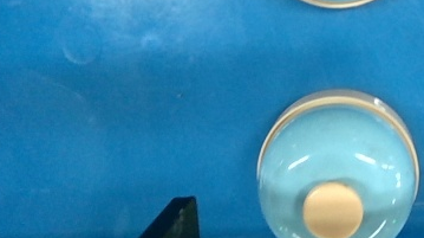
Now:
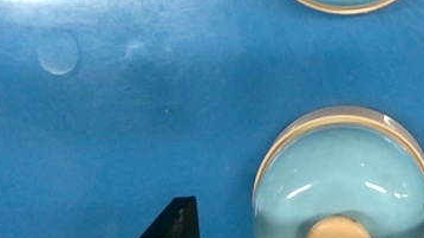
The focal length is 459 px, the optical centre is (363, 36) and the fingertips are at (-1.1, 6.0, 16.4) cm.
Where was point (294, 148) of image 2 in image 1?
[293, 126]
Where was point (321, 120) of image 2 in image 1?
[318, 101]
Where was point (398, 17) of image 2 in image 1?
[385, 9]
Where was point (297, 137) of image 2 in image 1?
[296, 117]
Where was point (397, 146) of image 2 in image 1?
[384, 123]
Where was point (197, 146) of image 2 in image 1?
[207, 126]
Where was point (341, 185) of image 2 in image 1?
[335, 156]
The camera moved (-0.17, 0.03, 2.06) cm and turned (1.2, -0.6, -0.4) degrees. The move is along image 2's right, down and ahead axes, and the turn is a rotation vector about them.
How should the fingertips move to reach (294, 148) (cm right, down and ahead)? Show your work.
Match in image 1: (293, 126)
Lens distortion: small
With the camera's turn undone = (293, 126) rotated by (-1.2, 0.6, 0.4) degrees = (297, 135)
Shift in y = 135 - 148 = -13 px
Pixels from centre = 135 - 36 = 99 px
Depth = (focal length · move down - pixels from centre · move ahead) / shift = (459 · 0.03 - 99 · 2.06) / (-13) = (13.77 - 203.94) / (-13) = -190.17 / (-13) = 14.6 cm
Right of the camera = (x - centre x) · depth / focal length = (294 - 363) · 14.6 / 459 = -2.2 cm
Down from the camera = (y - centre y) · depth / focal length = (148 - 36) · 14.6 / 459 = 3.6 cm
From the fingertips = (right, down, depth) - fingertips = (-2.2, 3.6, 14.6) - (-1.1, 6.0, 16.4) = (-1.1, -2.4, -1.8) cm
Between the fingers? no
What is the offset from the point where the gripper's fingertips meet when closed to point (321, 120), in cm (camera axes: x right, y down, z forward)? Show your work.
Match in image 1: (318, 101)
Lens distortion: small, but the parallax is too slight for a reliable depth
Depth by eye ≈ 15.6 cm
Right of the camera = (x - centre x) · depth / focal length = (321 - 363) · 15.6 / 459 = -1.4 cm
Down from the camera = (y - centre y) · depth / focal length = (120 - 36) · 15.6 / 459 = 2.9 cm
From the fingertips = (right, down, depth) - fingertips = (-1.4, 2.9, 15.6) - (-1.1, 6.0, 16.4) = (-0.3, -3.1, -0.8) cm
Between the fingers? no
